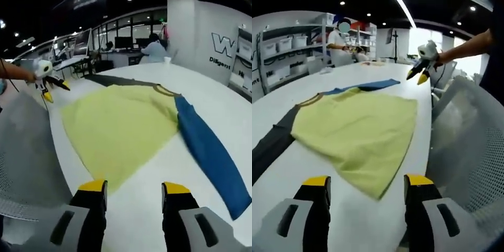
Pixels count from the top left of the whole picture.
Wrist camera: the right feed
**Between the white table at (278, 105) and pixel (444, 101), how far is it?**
About 729 millimeters.

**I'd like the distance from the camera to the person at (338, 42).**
About 1266 millimeters.

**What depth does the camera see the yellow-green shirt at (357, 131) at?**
About 254 millimeters.

